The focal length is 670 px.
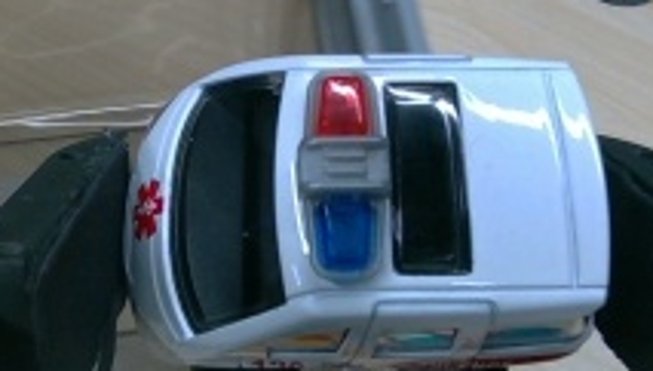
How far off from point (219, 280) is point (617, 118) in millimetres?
273

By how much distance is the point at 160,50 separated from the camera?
28.6 centimetres

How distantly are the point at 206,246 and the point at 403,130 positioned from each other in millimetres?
29

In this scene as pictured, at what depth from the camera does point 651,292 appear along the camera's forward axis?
0.08 meters

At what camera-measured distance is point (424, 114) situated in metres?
0.08

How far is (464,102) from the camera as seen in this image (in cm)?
8.2

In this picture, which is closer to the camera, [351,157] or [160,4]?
[351,157]

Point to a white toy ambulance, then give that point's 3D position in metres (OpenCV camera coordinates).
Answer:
(455, 225), at (0.015, 0.004, 0.078)

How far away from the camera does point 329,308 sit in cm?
7.6

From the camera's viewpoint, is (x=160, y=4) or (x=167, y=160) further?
(x=160, y=4)

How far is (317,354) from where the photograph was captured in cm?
8.3

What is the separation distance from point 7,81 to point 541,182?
0.28 m

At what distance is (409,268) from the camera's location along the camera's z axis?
0.252 ft

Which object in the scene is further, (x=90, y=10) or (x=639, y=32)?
(x=639, y=32)

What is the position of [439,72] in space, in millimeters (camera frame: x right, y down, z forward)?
(14, -14, 84)

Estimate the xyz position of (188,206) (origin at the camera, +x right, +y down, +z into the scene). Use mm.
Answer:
(-18, 3, 85)

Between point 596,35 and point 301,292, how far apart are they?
0.990 ft

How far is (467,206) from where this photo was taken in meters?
0.08
